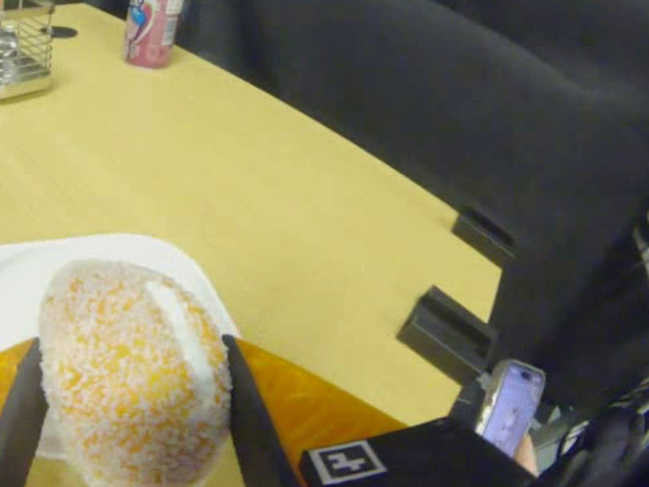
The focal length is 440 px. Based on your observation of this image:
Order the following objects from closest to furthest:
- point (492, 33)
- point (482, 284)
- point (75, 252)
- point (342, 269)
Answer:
point (75, 252) → point (342, 269) → point (482, 284) → point (492, 33)

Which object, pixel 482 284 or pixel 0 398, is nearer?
pixel 0 398

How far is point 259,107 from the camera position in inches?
17.93

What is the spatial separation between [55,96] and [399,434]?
40.7cm

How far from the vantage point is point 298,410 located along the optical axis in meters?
0.106

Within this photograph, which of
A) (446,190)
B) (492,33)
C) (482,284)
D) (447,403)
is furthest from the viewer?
(446,190)

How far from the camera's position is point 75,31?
43.9 centimetres

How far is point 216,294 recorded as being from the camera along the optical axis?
0.801ft

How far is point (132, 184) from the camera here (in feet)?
0.963

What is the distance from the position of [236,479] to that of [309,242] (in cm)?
20.3

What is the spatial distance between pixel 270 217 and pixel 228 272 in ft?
0.244

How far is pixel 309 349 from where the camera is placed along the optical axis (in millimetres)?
270

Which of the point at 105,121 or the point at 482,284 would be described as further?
the point at 482,284

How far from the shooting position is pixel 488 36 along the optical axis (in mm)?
632

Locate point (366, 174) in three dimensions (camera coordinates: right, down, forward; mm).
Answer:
(45, -77, 445)

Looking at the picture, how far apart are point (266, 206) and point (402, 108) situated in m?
0.520

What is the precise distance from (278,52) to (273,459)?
843 mm

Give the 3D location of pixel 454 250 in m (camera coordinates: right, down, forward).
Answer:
(0.132, 0.012, 0.424)

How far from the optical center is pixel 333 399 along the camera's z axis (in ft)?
0.369

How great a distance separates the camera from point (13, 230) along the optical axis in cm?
21.7

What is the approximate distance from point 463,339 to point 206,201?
230 millimetres

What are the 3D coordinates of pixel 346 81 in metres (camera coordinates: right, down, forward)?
(0.059, -0.334, 0.769)

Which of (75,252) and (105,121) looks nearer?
(75,252)
